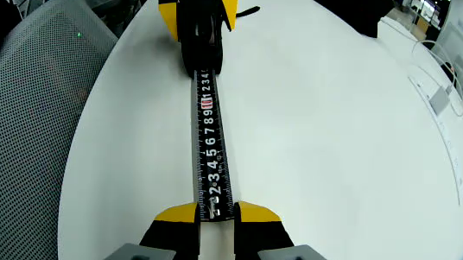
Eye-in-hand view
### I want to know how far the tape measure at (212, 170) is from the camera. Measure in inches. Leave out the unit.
5.1

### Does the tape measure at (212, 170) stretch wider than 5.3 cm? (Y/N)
N.

